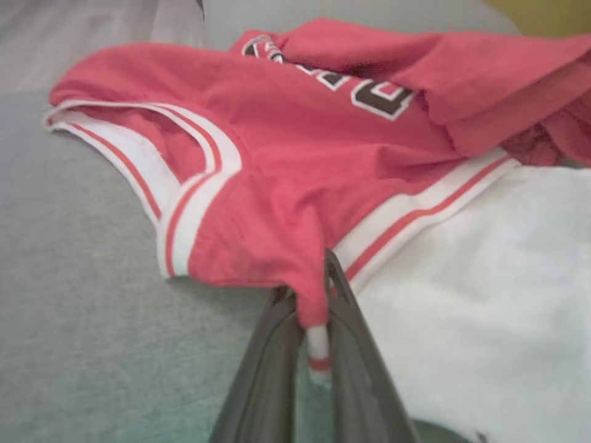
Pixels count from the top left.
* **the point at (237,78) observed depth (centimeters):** 17.6
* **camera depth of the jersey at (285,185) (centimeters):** 12.9
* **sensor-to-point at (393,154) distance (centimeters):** 14.2
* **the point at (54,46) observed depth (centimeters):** 125.4
